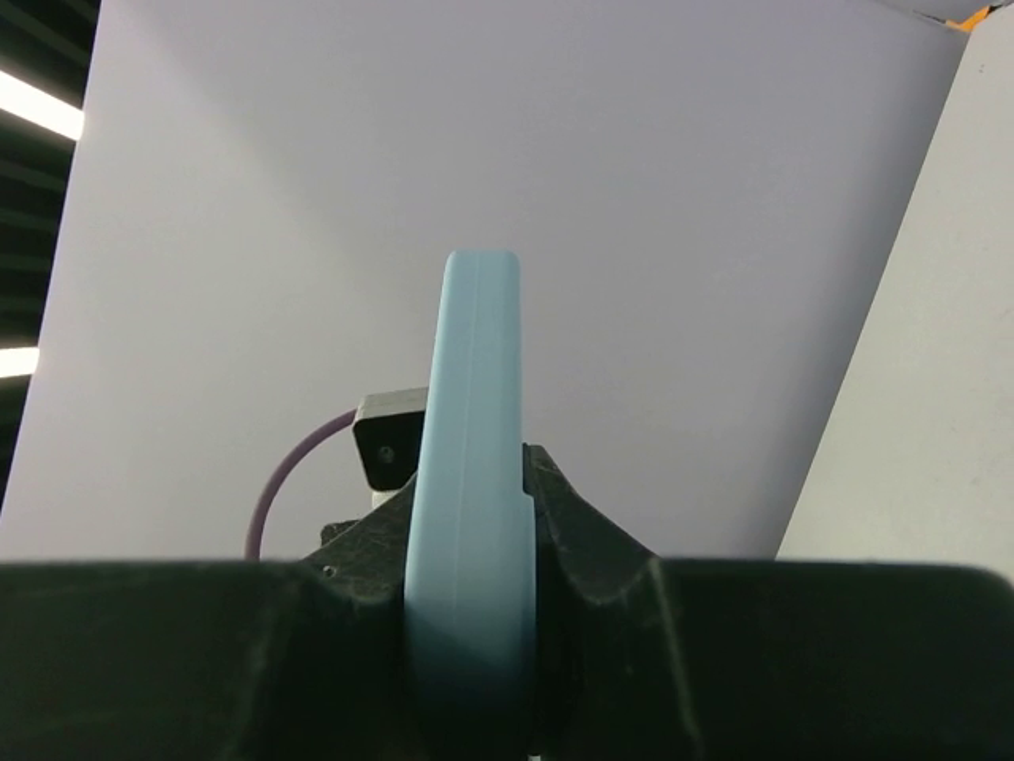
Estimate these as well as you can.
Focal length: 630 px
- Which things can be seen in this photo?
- A light-blue object, dark gripper jaws, a curved purplish cable, pale flat surfaces and bright ceiling lights.
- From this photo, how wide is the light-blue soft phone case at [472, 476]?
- 0.014 m
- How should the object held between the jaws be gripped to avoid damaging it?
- Gently, without squeezing too hard
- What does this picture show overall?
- A dark gripper holds a slim light-blue object in front of pale, flat surfaces, with bright lights at the left edge.
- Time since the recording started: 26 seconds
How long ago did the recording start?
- 26 seconds
